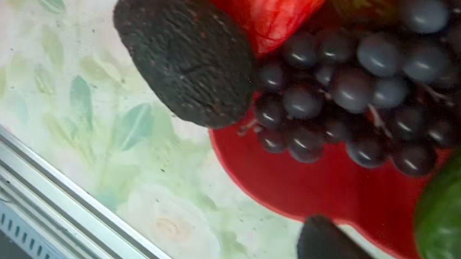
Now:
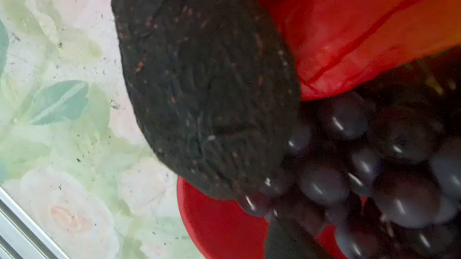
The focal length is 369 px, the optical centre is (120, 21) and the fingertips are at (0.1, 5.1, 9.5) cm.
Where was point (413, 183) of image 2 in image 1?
[346, 74]
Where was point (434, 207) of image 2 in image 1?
[369, 87]
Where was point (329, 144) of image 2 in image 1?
[301, 75]
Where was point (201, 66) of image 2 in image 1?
[159, 36]
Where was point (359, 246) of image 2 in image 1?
[365, 152]
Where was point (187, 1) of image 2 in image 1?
[141, 4]
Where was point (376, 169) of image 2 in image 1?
[330, 78]
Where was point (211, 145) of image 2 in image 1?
[183, 82]
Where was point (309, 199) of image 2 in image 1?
[296, 117]
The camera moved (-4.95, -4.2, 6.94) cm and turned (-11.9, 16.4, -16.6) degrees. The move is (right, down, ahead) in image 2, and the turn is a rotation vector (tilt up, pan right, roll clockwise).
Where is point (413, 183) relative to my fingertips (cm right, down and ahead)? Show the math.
Same point in image 1: (346, 74)
Lens distortion: small
With the camera's turn undone = (346, 74) rotated by (11.9, -16.4, 16.6) degrees = (207, 36)
Parallax in x = 207 - 413 = -206 px
Pixels from centre = 207 - 120 = 87 px
Depth = (focal length * move right - pixels from centre * move ahead) / parallax = (369 * (-4.95) - 87 * 6.94) / (-206) = (-1826.55 - 603.78) / (-206) = -2430.33 / (-206) = 11.8 cm
Right of the camera ~ 9.4 cm
Down from the camera ~ 4.8 cm
Offset = (right, down, depth) - fingertips = (9.4, 4.8, 11.8) - (0.1, 5.1, 9.5) = (9.3, -0.3, 2.3) cm
Between the fingers? no
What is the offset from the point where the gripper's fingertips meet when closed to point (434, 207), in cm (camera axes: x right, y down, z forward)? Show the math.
Same point in image 1: (369, 87)
Lens distortion: small
With the camera's turn undone = (369, 87) rotated by (11.9, -16.4, 16.6) degrees = (220, 51)
Parallax in x = 220 - 434 = -214 px
Pixels from centre = 220 - 120 = 100 px
Depth = (focal length * move right - pixels from centre * move ahead) / parallax = (369 * (-4.95) - 100 * 6.94) / (-214) = (-1826.55 - 694) / (-214) = -2520.55 / (-214) = 11.8 cm
Right of the camera ~ 10.1 cm
Down from the camera ~ 5.5 cm
Offset = (right, down, depth) - fingertips = (10.1, 5.5, 11.8) - (0.1, 5.1, 9.5) = (10.0, 0.4, 2.3) cm
Between the fingers? no
